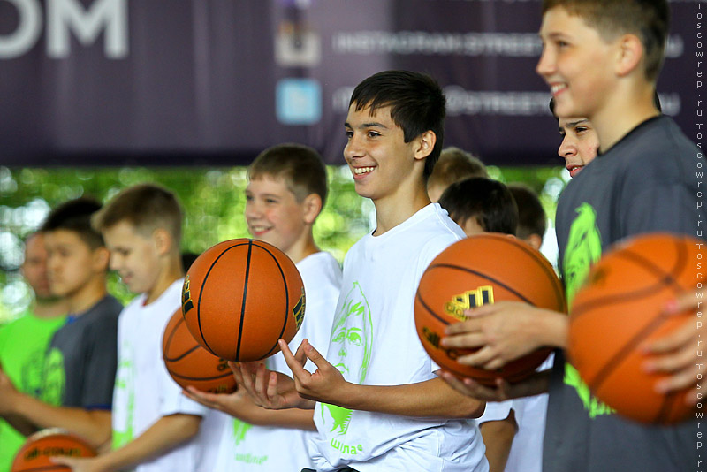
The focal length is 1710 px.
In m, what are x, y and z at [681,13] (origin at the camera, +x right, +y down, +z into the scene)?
(2.69, -1.82, 13.98)

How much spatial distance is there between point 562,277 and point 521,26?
875 centimetres

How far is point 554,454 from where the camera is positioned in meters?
5.14

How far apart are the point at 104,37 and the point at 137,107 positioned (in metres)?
0.62

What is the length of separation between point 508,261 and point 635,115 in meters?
0.60

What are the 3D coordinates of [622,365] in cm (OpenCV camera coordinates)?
(63, 30, 399)

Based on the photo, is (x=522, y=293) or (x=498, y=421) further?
(x=498, y=421)

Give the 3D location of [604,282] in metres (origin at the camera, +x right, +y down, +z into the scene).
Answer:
(0.61, 0.11, 4.12)

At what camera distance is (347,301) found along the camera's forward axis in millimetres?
7445

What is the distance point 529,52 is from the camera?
14.1 m

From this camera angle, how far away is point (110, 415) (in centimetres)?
1177

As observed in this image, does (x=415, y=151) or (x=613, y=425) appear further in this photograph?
(x=415, y=151)

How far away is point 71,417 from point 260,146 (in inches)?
133

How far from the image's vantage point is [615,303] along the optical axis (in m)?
4.03

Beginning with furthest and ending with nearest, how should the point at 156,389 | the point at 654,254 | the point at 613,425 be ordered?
the point at 156,389, the point at 613,425, the point at 654,254

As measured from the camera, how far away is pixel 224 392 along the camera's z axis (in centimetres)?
856

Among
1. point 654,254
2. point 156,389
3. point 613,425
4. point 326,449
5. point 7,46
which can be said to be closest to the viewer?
point 654,254

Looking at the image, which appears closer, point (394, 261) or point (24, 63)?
point (394, 261)

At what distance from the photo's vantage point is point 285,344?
6785 mm

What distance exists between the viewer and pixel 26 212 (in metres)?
35.2

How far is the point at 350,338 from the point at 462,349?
7.67 feet

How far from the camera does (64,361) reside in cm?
1240

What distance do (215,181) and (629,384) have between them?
32.9 metres
